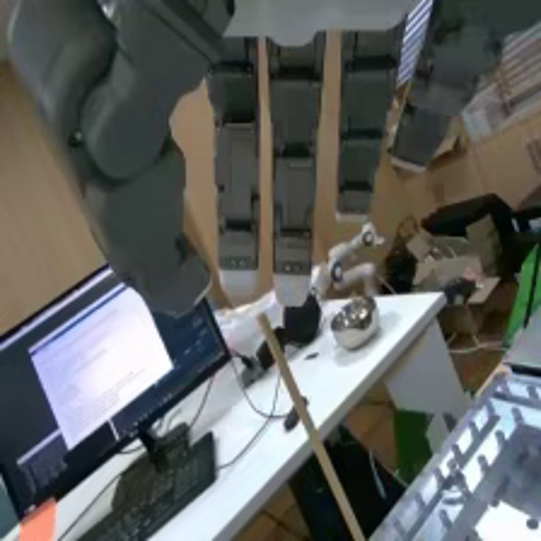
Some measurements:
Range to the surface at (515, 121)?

2228 millimeters

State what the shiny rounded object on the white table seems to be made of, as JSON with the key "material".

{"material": "metal"}

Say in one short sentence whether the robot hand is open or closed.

The robot hand is open, with its fingers extended.

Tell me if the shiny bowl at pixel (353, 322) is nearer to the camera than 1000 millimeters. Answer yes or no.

yes

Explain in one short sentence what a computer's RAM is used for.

RAM temporarily stores the data and programs that a computer is currently using.

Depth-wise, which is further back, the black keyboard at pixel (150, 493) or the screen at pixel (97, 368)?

the screen

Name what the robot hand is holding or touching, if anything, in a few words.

Nothing that can be seen

